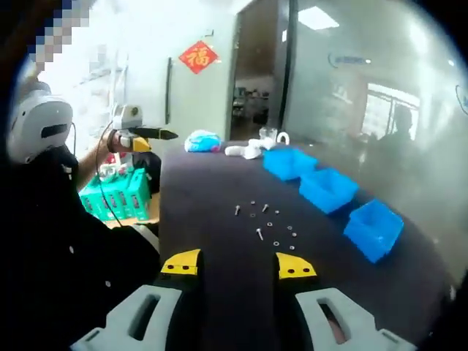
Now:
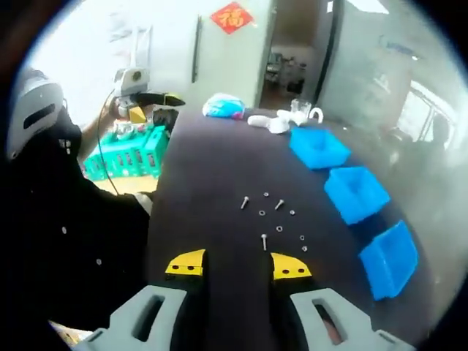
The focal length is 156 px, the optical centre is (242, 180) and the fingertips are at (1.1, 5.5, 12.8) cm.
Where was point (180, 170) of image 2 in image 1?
[175, 192]
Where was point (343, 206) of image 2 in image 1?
[318, 201]
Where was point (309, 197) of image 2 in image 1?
[288, 199]
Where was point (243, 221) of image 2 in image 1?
[238, 223]
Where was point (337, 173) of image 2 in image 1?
[308, 177]
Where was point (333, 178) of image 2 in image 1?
[304, 181]
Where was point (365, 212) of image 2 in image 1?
[340, 201]
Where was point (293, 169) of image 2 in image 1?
[270, 182]
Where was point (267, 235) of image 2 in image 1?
[261, 229]
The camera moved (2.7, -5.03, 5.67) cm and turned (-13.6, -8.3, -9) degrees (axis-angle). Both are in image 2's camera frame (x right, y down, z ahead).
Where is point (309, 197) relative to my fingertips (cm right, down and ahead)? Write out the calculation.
Match in image 1: (288, 199)
Lens distortion: small
Without the rotation = (288, 199) rotated by (13.6, 8.3, 9) degrees = (313, 171)
Shift in y = 171 - 197 = -26 px
Pixels from centre = 171 - 180 = -9 px
Depth = (focal length × move down - pixels from centre × move ahead) / shift = (156 × (-5.03) - (-9) × 5.67) / (-26) = (-784.68 - (-51.03)) / (-26) = -733.65 / (-26) = 28.2 cm
Right of the camera ≈ 13.1 cm
Down from the camera ≈ 3.2 cm
From the fingertips = (right, down, depth) - fingertips = (13.1, 3.2, 28.2) - (1.1, 5.5, 12.8) = (12.0, -2.3, 15.4) cm
Would closing now pinch that exact spot? no
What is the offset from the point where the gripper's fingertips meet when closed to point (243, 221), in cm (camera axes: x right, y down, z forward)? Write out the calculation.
Match in image 1: (238, 223)
Lens distortion: small
Without the rotation = (238, 223) rotated by (13.6, 8.3, 9) degrees = (257, 186)
Shift in y = 186 - 221 = -35 px
Pixels from centre = 186 - 180 = 6 px
Depth = (focal length × move down - pixels from centre × move ahead) / shift = (156 × (-5.03) - 6 × 5.67) / (-35) = (-784.68 - 34.02) / (-35) = -818.7 / (-35) = 23.4 cm
Right of the camera = (x - centre x) × depth / focal length = (243 - 242) × 23.4 / 156 = 0.1 cm
Down from the camera = (y - centre y) × depth / focal length = (221 - 180) × 23.4 / 156 = 6.1 cm
From the fingertips = (right, down, depth) - fingertips = (0.1, 6.1, 23.4) - (1.1, 5.5, 12.8) = (-1.0, 0.6, 10.6) cm
Would closing now pinch that exact spot? no
